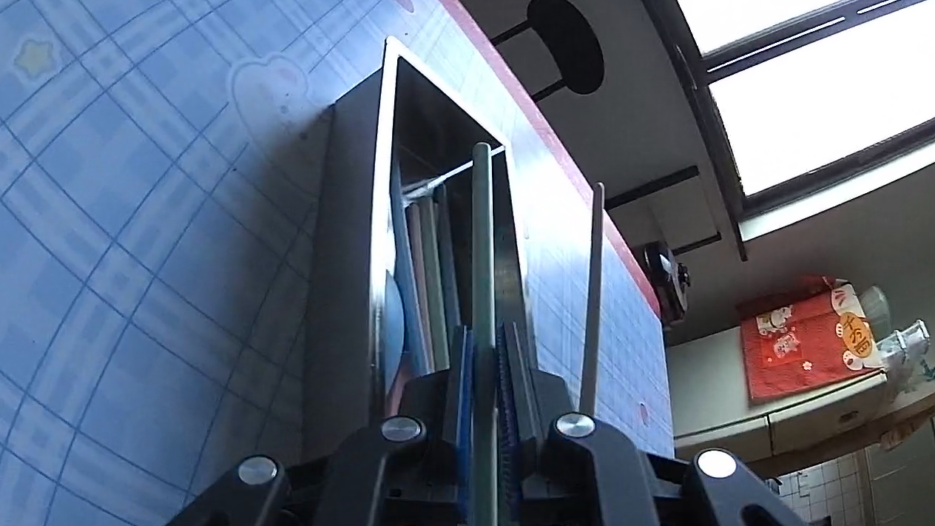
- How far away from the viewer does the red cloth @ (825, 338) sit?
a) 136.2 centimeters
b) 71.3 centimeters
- a
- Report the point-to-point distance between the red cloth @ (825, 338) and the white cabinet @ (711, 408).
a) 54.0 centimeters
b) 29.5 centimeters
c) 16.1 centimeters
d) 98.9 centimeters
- a
